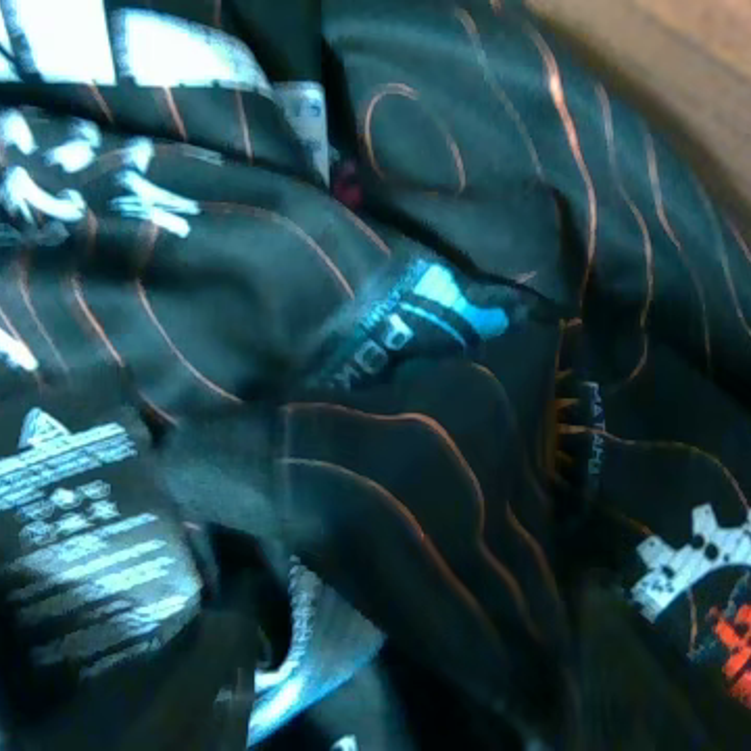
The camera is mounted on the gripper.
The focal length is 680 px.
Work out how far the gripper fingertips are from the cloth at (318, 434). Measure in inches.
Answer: 1.4
